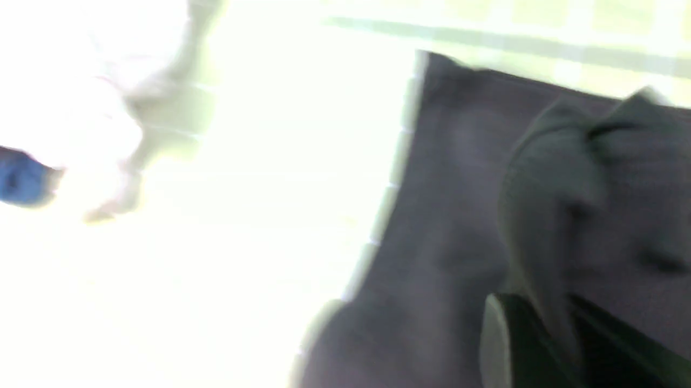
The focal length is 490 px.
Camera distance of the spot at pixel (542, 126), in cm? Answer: Somewhere near 28.7 cm.
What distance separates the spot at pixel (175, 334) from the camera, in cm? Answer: Looks like 33.8 cm.
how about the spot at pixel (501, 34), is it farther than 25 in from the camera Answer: nope
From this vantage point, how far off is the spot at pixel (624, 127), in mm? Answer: 276 mm from the camera.
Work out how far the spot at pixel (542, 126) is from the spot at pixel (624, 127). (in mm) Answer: roughly 43 mm
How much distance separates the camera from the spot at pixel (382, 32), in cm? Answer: Its depth is about 35.8 cm.
